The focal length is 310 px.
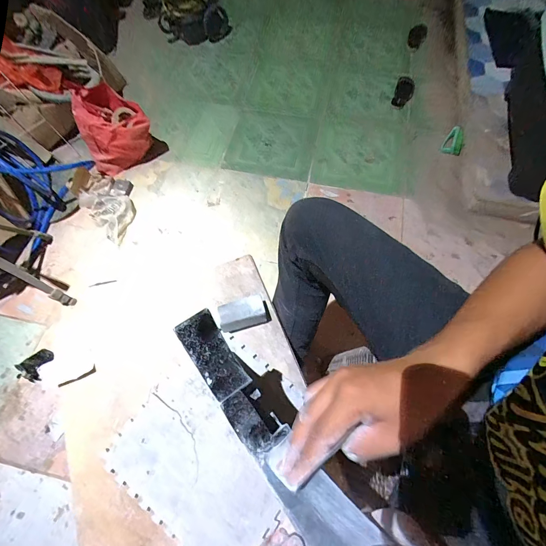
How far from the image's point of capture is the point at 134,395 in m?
0.58

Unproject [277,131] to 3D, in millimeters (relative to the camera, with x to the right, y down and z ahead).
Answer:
(19, -652, 1405)

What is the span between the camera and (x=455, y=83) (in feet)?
5.00

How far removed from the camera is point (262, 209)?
4.059ft

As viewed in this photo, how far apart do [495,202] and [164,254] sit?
125.8 centimetres

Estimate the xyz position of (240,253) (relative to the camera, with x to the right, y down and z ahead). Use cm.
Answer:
(-12.3, -7.4, 115.9)

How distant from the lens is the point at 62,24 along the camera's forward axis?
1.32 m

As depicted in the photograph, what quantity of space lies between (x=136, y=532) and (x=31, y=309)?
35.47 inches

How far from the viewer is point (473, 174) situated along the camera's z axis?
1.29m

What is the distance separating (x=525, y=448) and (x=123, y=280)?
3.863 ft

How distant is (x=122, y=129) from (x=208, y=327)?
1119mm

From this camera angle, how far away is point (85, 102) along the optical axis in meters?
1.12

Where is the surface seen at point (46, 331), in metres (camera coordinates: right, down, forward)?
(-0.767, 0.200, 1.036)

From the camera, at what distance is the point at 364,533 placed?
19.1 cm

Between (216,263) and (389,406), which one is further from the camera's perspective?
(216,263)

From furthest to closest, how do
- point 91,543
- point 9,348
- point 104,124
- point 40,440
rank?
1. point 104,124
2. point 9,348
3. point 40,440
4. point 91,543

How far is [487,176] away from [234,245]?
3.185 ft

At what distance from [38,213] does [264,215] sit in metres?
0.89

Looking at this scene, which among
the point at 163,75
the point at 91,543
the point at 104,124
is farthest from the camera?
the point at 163,75

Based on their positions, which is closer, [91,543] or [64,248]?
[91,543]

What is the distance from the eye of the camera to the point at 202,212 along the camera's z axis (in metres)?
1.23

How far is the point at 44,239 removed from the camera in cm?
116.3

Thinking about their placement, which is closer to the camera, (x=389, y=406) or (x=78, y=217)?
(x=389, y=406)
